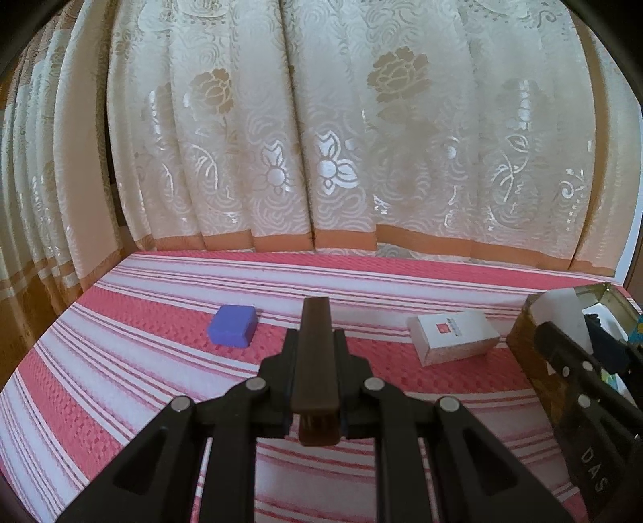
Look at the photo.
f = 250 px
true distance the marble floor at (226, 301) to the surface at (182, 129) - Not in the image
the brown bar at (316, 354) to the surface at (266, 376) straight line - 2.2 centimetres
